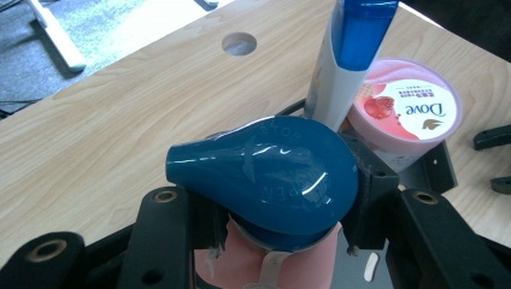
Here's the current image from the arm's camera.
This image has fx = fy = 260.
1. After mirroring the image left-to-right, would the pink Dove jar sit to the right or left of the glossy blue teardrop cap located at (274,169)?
Left.
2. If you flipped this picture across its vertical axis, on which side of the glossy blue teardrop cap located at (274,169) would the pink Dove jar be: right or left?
Left.
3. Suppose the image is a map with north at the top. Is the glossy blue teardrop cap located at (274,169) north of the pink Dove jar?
No.
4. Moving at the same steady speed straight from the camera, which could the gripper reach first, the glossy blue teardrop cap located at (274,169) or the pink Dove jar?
The glossy blue teardrop cap.
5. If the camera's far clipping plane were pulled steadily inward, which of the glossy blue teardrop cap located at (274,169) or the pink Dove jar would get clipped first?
The pink Dove jar.
